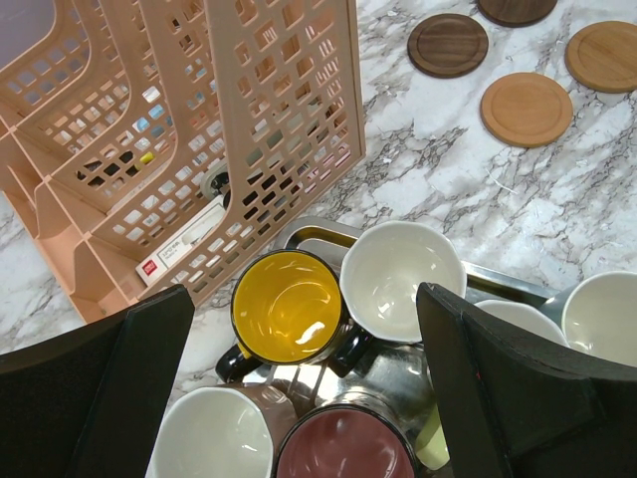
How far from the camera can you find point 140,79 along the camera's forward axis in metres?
0.357

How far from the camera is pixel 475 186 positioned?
393 mm

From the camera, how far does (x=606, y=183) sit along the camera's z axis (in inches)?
14.78

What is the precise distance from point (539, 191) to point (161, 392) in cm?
38.5

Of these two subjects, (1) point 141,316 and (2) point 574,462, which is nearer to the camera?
(2) point 574,462

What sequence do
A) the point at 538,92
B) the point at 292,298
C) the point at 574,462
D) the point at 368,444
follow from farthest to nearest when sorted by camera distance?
1. the point at 538,92
2. the point at 292,298
3. the point at 368,444
4. the point at 574,462

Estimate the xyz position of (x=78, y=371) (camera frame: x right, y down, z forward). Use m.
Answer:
(-0.051, 0.026, 0.080)

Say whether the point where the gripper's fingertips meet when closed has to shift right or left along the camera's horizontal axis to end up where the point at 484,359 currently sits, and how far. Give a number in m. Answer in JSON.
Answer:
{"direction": "right", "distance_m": 0.045}

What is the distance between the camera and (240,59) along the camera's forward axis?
0.228 meters

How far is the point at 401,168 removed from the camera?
1.347 ft

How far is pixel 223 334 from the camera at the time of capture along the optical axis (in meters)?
0.383

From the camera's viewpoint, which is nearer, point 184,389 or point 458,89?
point 184,389

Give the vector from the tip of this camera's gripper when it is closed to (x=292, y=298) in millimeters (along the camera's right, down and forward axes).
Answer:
(-21, 32, 220)

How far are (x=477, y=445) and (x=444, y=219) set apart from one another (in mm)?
313

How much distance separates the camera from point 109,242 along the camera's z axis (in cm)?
36.0

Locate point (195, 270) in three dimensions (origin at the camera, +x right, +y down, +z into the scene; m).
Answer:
(-0.111, 0.023, 0.342)

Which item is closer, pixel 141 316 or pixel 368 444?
pixel 141 316

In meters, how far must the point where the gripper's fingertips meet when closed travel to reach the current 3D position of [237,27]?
0.145

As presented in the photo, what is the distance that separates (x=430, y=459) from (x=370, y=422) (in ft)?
0.148

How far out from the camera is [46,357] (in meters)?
0.079

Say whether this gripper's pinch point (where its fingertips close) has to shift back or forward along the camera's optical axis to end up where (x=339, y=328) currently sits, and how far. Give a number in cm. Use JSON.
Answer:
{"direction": "forward", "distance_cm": 13.5}

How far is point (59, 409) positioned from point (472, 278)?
1.122 ft

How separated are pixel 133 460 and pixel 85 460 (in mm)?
25

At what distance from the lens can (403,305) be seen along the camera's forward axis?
0.291 m

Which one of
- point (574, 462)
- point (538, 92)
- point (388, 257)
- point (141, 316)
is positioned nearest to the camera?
point (574, 462)

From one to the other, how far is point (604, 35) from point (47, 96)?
0.633 m

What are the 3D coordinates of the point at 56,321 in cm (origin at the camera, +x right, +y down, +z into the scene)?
(-28.5, 8.2, 41.4)
